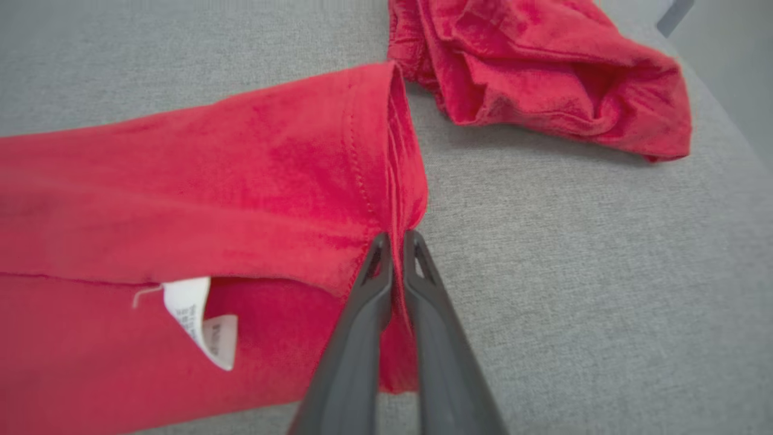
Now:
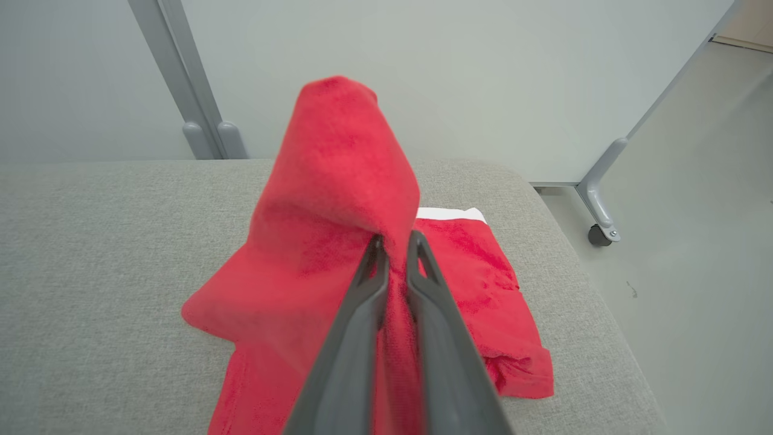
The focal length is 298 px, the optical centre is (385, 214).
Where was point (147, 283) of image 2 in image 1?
[120, 48]
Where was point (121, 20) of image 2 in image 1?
out of view
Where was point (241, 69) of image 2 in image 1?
out of view
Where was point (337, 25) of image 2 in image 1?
out of view
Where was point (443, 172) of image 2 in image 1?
out of view
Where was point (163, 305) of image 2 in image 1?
[141, 67]
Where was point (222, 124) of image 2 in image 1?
out of view
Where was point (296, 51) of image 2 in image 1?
out of view
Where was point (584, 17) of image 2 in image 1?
out of view
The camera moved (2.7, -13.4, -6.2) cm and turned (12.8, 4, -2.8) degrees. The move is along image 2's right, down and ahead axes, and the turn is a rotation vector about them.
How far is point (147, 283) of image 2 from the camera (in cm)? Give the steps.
Same point in image 1: (120, 48)
Lens distortion: too large to triangulate
Depth ≈ 25.4 cm
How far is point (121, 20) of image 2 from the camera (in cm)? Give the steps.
Same point in image 1: out of view, so can't triangulate
Depth ≈ 45.4 cm
